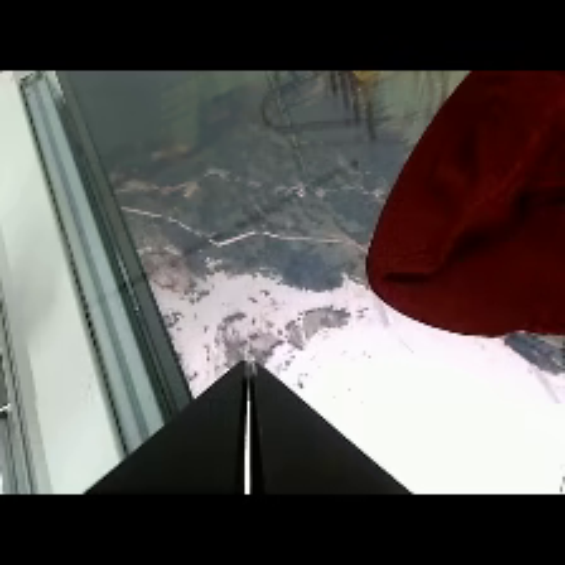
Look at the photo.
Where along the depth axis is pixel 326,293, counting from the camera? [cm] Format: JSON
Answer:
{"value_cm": 51.8}
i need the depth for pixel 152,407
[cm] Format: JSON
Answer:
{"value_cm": 51.1}
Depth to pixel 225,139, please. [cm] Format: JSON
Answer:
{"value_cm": 69.1}
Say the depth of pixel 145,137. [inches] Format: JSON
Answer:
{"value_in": 29.2}
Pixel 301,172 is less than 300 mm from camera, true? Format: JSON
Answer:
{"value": false}
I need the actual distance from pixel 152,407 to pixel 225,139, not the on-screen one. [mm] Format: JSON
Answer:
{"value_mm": 347}
